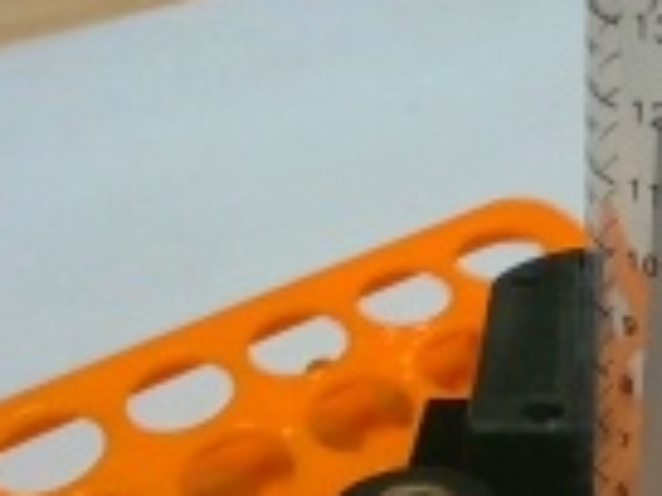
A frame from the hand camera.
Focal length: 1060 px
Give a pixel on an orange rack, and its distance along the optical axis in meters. (x=104, y=474), 0.177 m
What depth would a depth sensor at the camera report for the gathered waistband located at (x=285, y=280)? I'd need a view that shows the gathered waistband, and this one doesn't.
